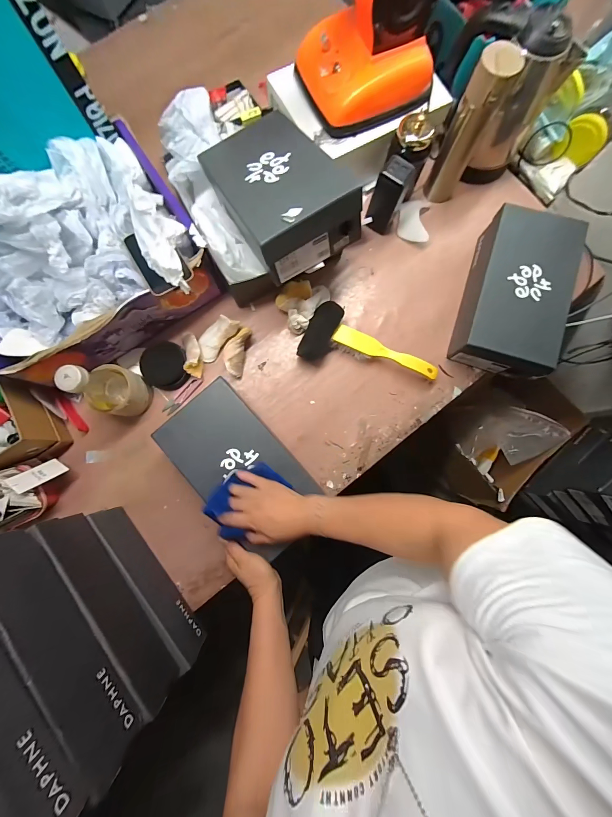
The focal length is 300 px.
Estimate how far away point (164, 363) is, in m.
0.598
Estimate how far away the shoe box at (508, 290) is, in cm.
59.3
